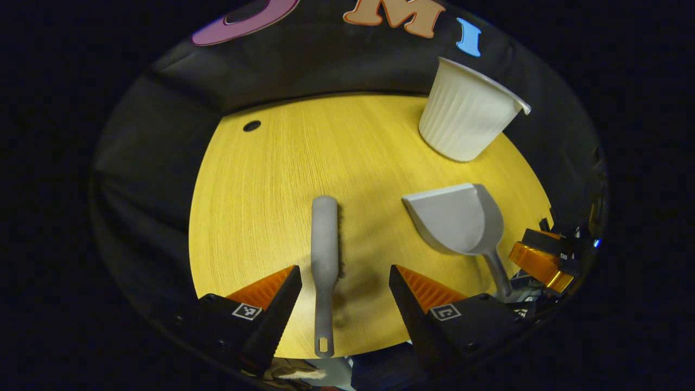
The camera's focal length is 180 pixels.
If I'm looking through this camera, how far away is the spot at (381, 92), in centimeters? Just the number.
43.6
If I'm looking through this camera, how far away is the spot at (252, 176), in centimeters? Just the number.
28.7
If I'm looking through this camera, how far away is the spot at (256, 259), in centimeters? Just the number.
21.6
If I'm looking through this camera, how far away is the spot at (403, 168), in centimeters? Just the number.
30.6
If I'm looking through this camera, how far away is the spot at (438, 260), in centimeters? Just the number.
23.2
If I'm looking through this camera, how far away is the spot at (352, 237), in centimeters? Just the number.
24.4
